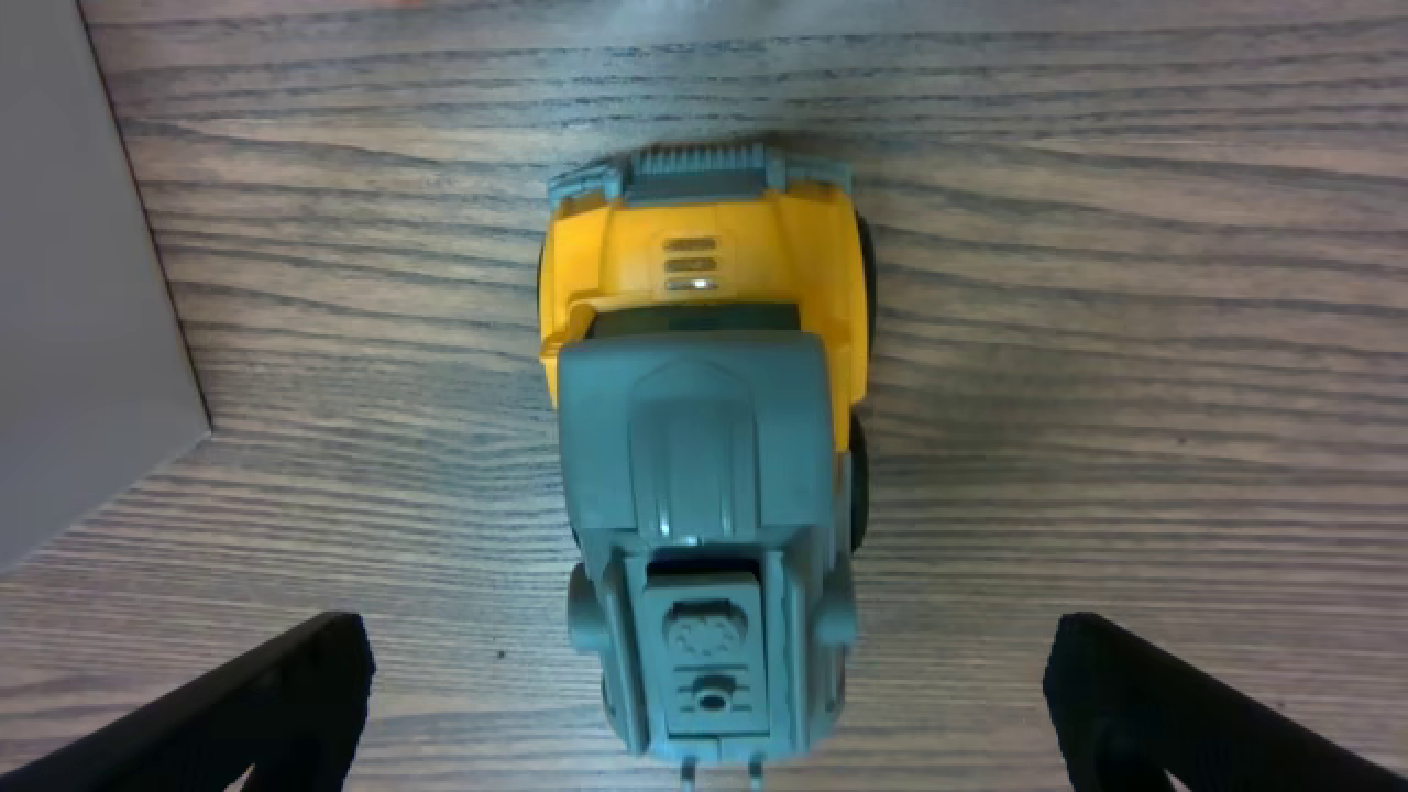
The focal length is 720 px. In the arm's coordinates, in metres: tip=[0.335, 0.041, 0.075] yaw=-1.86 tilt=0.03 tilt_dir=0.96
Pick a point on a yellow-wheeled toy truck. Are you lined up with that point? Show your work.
Yellow-wheeled toy truck: at (707, 271)
Going straight down, the gripper lands at: (698, 602)
Gap right in the image ≈ 0.000 m
Gap up in the image ≈ 0.042 m
Image right, in the arm's axes = (cos(yaw), sin(yaw)) = (cos(-1.86), sin(-1.86)) = (-0.285, -0.958)
Image up, in the arm's axes = (-sin(yaw), cos(yaw)) = (0.958, -0.285)
Move = gap right × image right + gap up × image up = 0.000 × (-0.285, -0.958) + 0.042 × (0.958, -0.285) = (0.040, -0.012) m
Goal = tip + move = (0.335, 0.041) + (0.040, -0.012) = (0.375, 0.029) m
Distance to move = √(0.040² + (-0.012)²) = 0.042 m
Lined up (within 0.02 m)? 0.042 ≥ 0.02, so no
